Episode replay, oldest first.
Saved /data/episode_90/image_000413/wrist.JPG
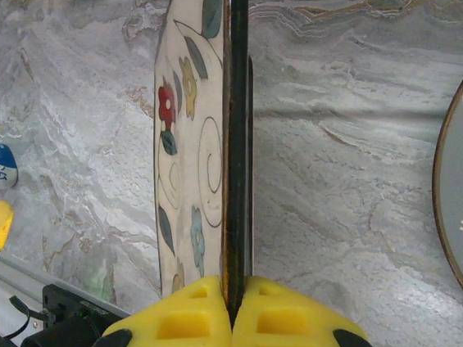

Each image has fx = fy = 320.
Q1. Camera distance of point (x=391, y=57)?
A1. around 18.1 cm

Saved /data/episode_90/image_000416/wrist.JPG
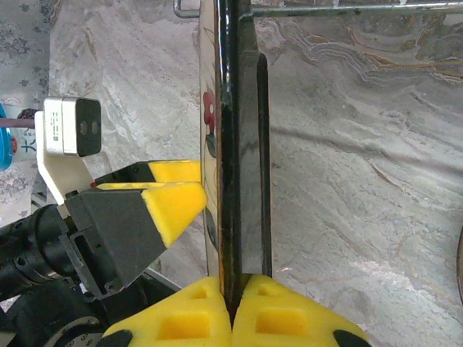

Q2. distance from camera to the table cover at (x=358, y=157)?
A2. around 24.3 cm

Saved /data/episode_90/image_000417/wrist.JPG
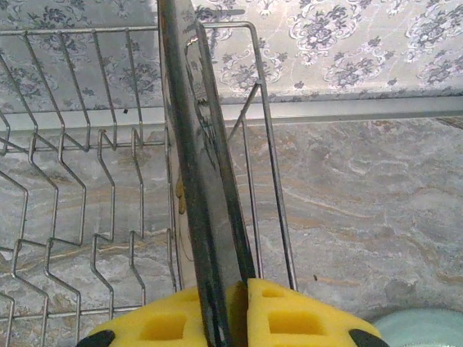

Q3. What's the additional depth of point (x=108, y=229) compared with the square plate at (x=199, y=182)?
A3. around 22.6 cm

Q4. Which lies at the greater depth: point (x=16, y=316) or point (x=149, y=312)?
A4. point (x=16, y=316)

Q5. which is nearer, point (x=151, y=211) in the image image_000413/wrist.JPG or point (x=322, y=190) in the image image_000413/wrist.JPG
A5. point (x=322, y=190) in the image image_000413/wrist.JPG

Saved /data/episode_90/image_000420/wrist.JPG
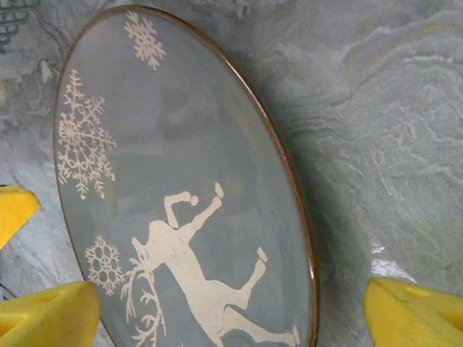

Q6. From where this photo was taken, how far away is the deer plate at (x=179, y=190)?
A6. around 15.8 cm

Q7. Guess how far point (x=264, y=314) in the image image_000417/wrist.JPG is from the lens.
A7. around 7.0 cm

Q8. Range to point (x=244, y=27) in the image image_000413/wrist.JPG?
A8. around 7.8 cm

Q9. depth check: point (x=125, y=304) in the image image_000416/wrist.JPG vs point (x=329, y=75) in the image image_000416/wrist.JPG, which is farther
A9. point (x=125, y=304) in the image image_000416/wrist.JPG

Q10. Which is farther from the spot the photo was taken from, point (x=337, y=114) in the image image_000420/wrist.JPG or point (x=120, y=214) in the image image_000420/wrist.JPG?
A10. point (x=120, y=214) in the image image_000420/wrist.JPG

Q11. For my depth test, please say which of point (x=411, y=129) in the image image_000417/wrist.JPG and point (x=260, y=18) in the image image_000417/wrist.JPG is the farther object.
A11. point (x=411, y=129) in the image image_000417/wrist.JPG

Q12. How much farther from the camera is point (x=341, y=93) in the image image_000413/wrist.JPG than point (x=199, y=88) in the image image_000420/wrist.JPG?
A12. 7.1 cm

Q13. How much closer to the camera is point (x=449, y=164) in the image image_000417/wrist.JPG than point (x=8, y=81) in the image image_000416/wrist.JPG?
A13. 13.8 cm

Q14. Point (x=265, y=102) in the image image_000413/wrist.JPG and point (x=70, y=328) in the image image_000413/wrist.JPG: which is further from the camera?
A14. point (x=70, y=328) in the image image_000413/wrist.JPG

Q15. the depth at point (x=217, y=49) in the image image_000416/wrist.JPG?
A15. around 7.6 cm

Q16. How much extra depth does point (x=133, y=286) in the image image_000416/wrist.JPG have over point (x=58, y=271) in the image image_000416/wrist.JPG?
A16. around 15.3 cm

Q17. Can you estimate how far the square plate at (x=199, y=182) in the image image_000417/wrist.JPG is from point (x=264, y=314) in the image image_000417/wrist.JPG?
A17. around 3.3 cm

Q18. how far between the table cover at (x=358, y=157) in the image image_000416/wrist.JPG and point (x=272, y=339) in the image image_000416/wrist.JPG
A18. around 20.7 cm

